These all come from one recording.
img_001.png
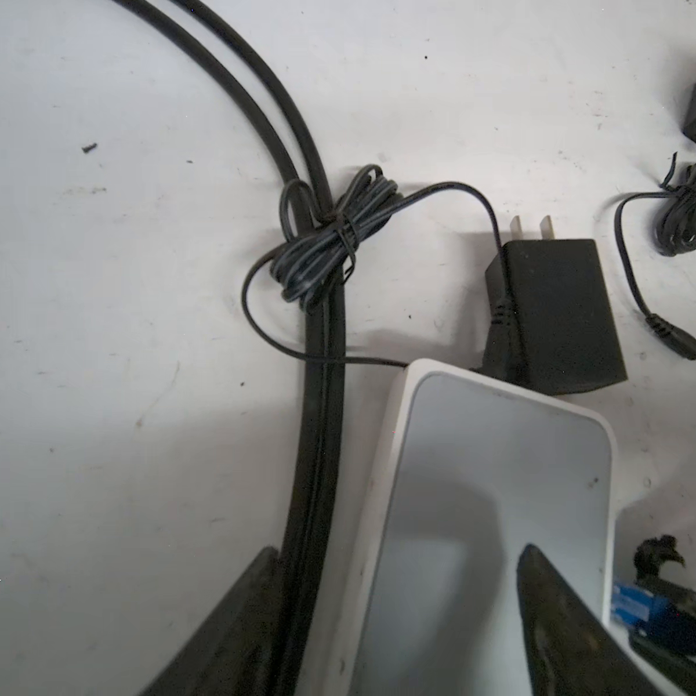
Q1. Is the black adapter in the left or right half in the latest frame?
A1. Right.

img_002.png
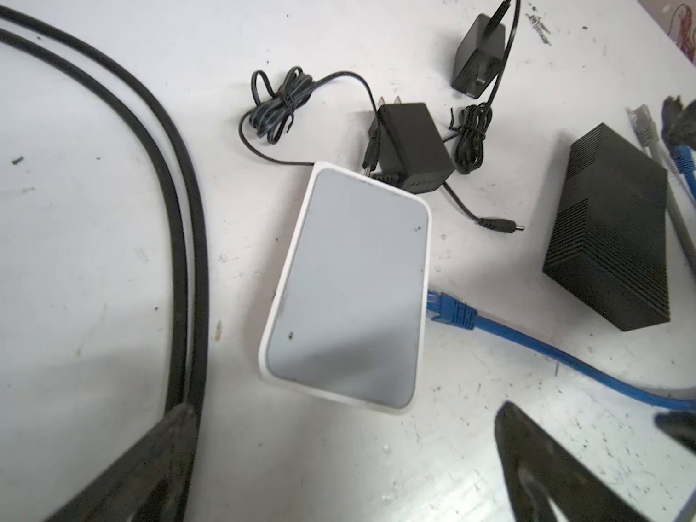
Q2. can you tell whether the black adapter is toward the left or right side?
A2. Right.

